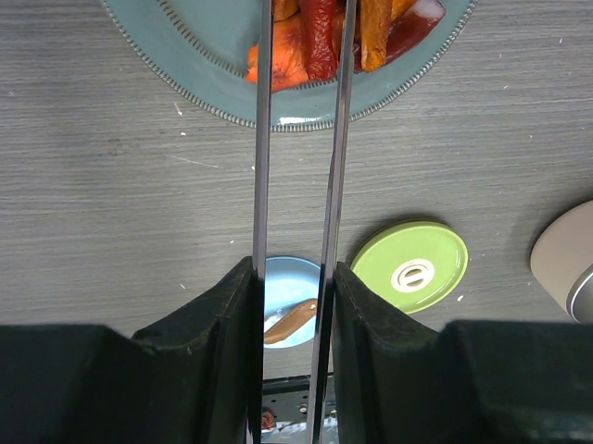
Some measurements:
Q1. side-to-side offset of the teal plate @ (195, 42) from fingertips
Answer in a sentence.
A1. Seen from the wrist camera, the teal plate @ (195, 42) is offset from the fingertips by 5.7 cm left.

Q2. Tell the distance of the fingers tips to the food @ (293, 62). Answer in a sentence.
A2. The gap between the jaw tips and the food @ (293, 62) is about 12.5 cm.

Q3. Along the gripper's forward direction, how far do the fingertips have left to the teal plate @ (195, 42)? Answer in a sentence.
A3. The approach depth from the fingertips to the teal plate @ (195, 42) is about 13.2 cm.

